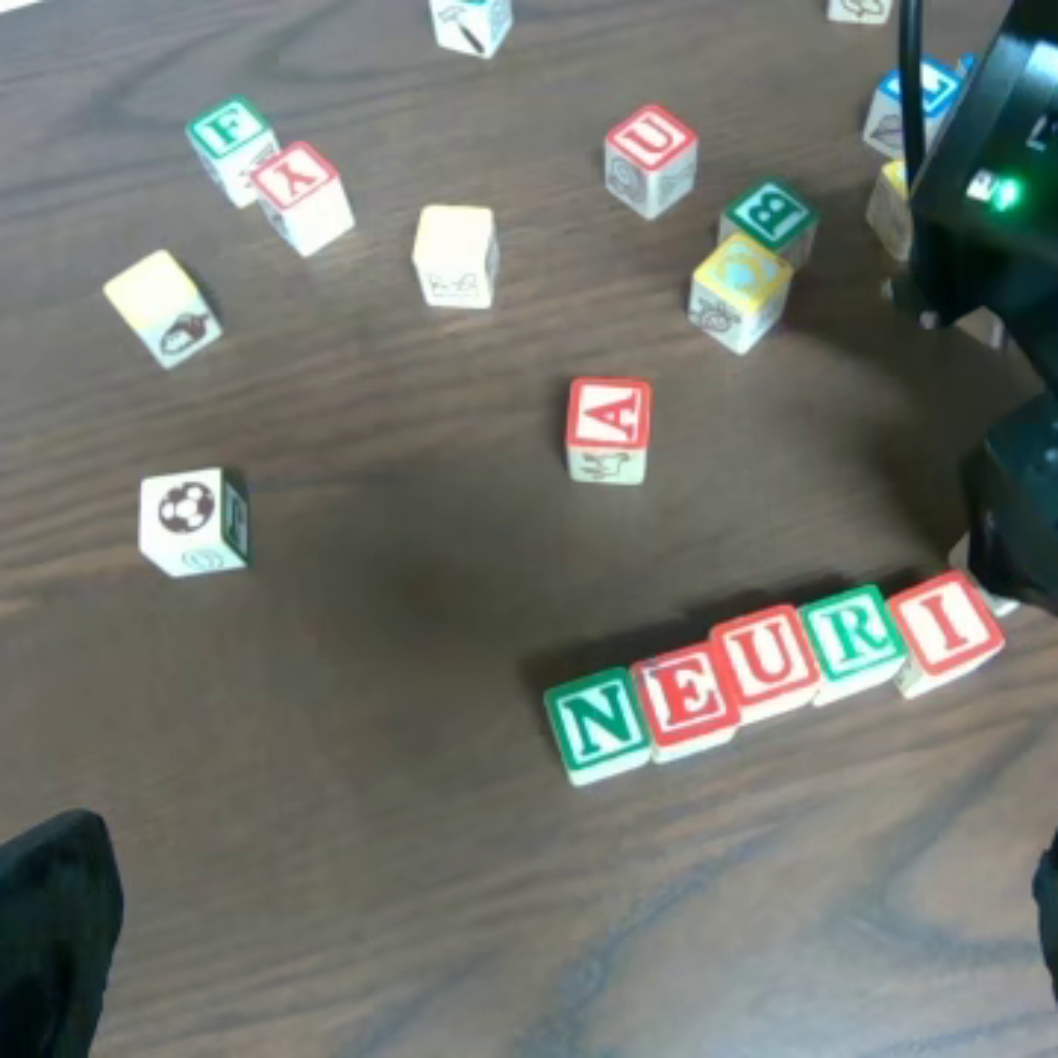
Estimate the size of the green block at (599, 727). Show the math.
Actual size: about 3.1 cm
Edge pixels: (585, 680), (614, 773)
Apparent size = sqrt((614 - 585)^2 + (773 - 680)^2) = 97 px
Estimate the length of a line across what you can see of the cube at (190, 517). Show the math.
Actual size: about 3.9 cm
Edge pixels: (185, 471), (198, 573)
Apparent size = sqrt((198 - 185)^2 + (573 - 471)^2) = 103 px
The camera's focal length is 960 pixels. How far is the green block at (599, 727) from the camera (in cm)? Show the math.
Distance from the camera = focal length * actual size / apparent size = 960 * 3.1 / 97 = 30.7 cm
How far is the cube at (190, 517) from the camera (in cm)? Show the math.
Distance from the camera = focal length * actual size / apparent size = 960 * 3.9 / 103 = 36.3 cm
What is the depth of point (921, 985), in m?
0.306
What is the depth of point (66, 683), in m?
0.358
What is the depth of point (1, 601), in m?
0.372
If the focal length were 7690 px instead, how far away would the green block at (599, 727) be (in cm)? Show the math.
Distance from the camera = focal length * actual size / apparent size = 7690 * 3.1 / 97 = 245.8 cm
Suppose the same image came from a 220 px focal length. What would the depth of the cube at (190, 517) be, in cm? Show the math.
Distance from the camera = focal length * actual size / apparent size = 220 * 3.9 / 103 = 8.3 cm
